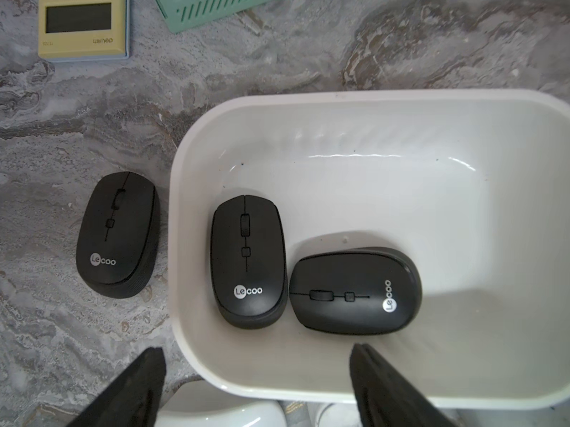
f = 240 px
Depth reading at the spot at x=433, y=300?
roughly 20.7 cm
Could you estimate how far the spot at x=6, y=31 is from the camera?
roughly 19.4 cm
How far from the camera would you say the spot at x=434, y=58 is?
roughly 21.4 cm
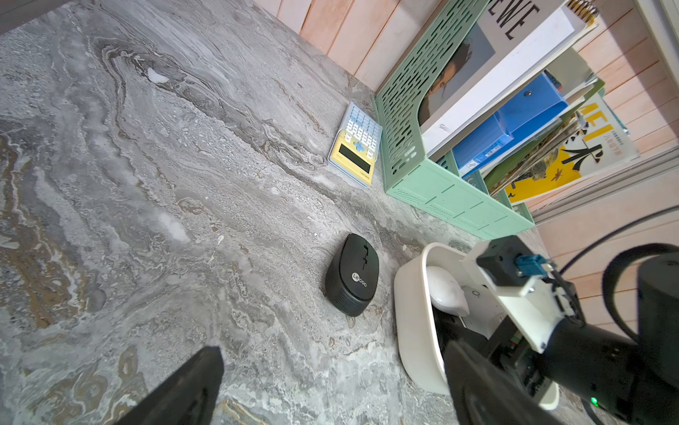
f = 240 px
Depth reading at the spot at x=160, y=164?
roughly 23.0 cm
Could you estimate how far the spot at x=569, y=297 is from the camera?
roughly 20.4 cm
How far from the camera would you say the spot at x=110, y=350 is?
roughly 16.0 cm
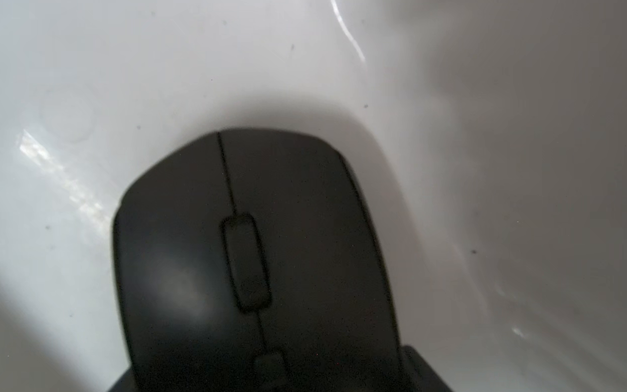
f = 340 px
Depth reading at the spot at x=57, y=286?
roughly 8.5 cm
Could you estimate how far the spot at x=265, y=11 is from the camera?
roughly 7.2 cm
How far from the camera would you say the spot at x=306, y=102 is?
roughly 8.1 cm
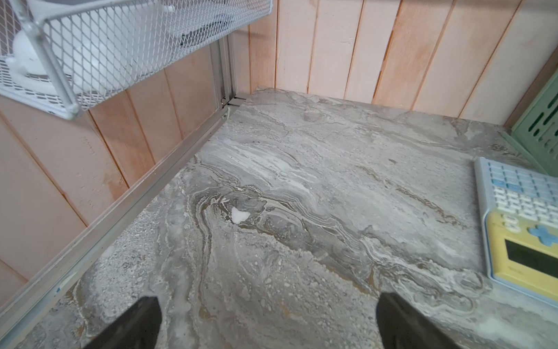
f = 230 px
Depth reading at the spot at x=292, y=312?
roughly 17.7 cm
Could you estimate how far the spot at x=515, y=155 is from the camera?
roughly 32.5 cm
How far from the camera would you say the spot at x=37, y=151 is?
roughly 21.0 cm
